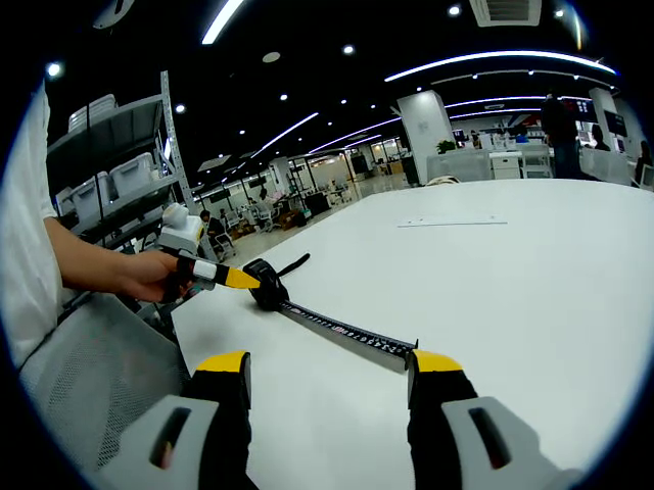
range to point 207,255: 997 mm
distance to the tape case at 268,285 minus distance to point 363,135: -4840 mm
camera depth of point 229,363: 85 mm
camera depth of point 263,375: 222 mm
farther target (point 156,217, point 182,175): point 156,217
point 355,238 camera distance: 586 mm
